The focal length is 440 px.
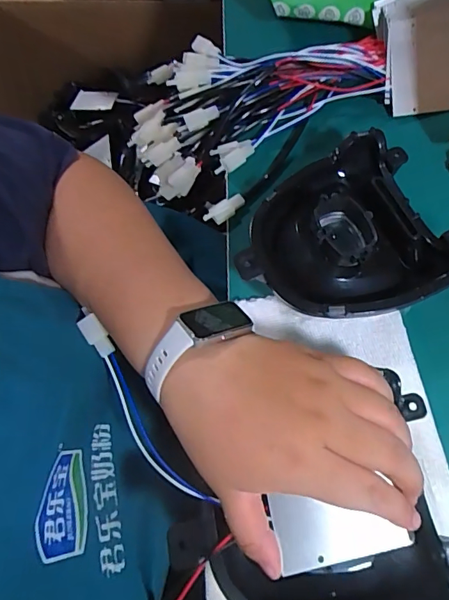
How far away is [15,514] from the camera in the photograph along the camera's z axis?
0.259 meters

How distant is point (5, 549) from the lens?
0.251m

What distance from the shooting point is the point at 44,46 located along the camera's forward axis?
0.877 m

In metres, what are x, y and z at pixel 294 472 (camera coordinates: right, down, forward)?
(0.035, 0.083, 0.217)

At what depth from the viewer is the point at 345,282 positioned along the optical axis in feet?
0.998

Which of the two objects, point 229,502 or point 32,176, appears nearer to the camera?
point 229,502

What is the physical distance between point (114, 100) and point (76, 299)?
60.1cm

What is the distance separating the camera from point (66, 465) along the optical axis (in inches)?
11.69

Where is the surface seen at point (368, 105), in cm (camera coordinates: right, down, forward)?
(13.2, -17.8, 38.0)

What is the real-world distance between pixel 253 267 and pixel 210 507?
143 millimetres

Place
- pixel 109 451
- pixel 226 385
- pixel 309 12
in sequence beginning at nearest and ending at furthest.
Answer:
pixel 226 385
pixel 109 451
pixel 309 12

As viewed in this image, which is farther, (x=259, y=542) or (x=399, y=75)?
(x=399, y=75)

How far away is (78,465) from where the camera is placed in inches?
12.11

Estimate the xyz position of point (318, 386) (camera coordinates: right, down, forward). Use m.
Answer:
(0.051, 0.045, 0.235)

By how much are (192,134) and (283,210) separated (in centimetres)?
12.0

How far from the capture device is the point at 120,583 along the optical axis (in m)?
0.294

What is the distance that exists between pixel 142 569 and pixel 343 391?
0.183m

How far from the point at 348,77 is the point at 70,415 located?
35.1cm

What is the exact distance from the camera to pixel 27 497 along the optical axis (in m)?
0.268

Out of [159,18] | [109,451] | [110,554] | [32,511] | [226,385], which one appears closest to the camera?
[226,385]

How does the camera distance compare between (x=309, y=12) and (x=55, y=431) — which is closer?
(x=55, y=431)

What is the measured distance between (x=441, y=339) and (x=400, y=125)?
19.4 centimetres

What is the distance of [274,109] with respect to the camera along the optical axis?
0.380 meters
